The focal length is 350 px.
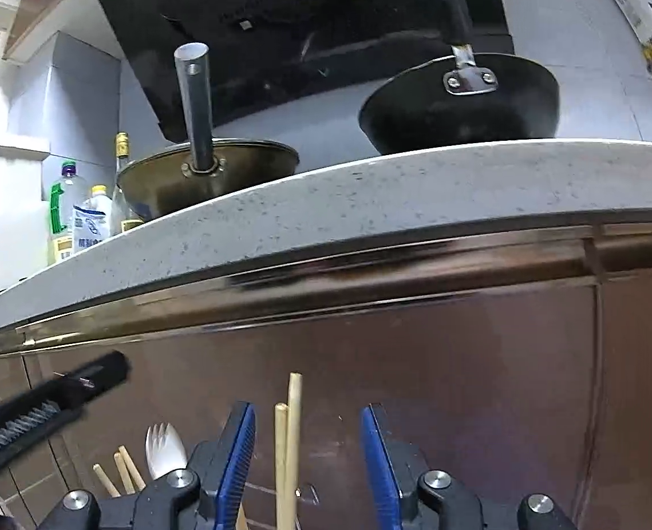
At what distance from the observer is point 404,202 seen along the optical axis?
18.7 centimetres

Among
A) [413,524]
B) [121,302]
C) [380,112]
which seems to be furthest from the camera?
[380,112]

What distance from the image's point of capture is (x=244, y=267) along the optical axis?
0.711ft

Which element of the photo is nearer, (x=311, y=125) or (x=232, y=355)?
(x=232, y=355)

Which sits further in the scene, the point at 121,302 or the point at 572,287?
the point at 121,302

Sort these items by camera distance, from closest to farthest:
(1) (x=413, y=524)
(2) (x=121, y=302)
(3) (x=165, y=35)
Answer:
1. (1) (x=413, y=524)
2. (2) (x=121, y=302)
3. (3) (x=165, y=35)

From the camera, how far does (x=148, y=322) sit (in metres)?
0.241

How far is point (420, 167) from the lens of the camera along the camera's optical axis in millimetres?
184

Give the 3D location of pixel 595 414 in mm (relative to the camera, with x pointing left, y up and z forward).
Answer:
(-183, -89, 169)

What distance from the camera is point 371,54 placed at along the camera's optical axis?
0.687m

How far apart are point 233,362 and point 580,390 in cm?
23.3

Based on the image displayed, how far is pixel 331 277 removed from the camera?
206 millimetres

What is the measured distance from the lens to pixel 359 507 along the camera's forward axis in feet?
0.681

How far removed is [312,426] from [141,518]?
0.170 metres

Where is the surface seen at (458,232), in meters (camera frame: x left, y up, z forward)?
(-0.073, 0.020, 0.187)

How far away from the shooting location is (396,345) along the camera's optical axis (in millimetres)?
200

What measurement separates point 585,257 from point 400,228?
118 millimetres

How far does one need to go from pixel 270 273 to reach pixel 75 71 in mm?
1076

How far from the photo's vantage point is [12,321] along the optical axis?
0.299 m

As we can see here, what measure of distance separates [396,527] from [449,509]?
13mm

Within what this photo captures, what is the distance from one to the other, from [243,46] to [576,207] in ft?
2.502

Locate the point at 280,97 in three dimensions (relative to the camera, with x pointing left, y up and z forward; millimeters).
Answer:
(102, 407, 777)

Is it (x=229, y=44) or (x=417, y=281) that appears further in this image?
(x=229, y=44)
